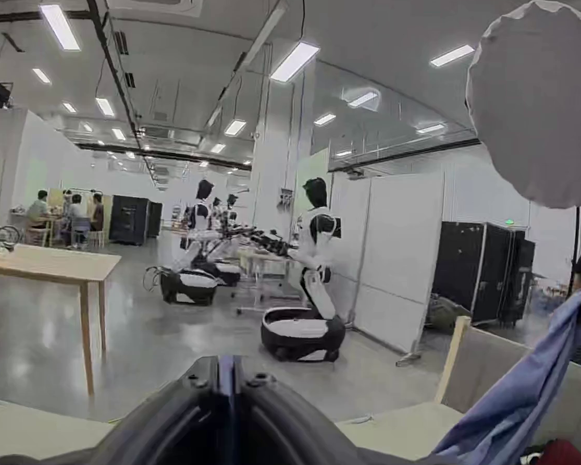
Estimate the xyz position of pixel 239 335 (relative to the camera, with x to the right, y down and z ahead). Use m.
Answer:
(-0.466, 1.015, 2.755)

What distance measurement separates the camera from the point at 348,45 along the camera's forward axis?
17.965 ft

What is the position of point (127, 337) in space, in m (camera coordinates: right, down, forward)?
(-1.372, 0.926, 2.182)

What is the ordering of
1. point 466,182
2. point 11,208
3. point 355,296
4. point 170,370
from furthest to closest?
point 466,182, point 11,208, point 355,296, point 170,370

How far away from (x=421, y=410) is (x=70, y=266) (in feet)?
6.17

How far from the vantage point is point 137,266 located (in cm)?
498.7

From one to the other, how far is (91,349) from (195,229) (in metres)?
1.89

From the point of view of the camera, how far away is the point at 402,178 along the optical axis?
9.730ft

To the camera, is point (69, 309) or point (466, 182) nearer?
point (69, 309)

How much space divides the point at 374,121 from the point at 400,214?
5740 millimetres

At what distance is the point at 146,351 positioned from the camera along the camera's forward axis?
6.608 ft

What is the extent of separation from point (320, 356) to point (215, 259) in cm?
291.2

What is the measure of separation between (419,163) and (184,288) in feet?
23.63

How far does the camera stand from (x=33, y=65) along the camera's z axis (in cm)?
443.8

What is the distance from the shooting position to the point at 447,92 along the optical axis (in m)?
6.57

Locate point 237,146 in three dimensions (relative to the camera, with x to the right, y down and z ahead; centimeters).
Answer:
(-135.2, -229.2, 753.6)

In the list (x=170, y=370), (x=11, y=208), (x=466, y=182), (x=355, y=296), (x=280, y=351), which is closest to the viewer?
(x=170, y=370)

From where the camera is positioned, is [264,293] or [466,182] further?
[466,182]

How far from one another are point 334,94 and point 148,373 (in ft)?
23.48

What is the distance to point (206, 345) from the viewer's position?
94.02 inches

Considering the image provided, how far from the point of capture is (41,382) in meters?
1.18

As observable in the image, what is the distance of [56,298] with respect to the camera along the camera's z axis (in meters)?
2.50

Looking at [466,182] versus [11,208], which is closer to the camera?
[11,208]
